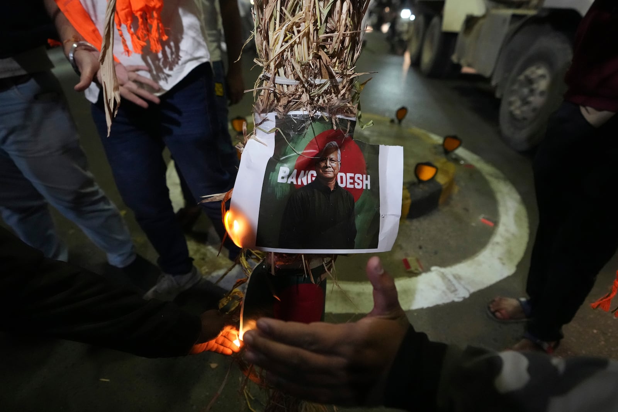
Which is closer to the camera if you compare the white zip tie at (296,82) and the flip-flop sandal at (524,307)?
the white zip tie
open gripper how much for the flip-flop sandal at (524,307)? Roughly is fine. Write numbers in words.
nine centimetres
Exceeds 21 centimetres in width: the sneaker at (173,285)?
nope
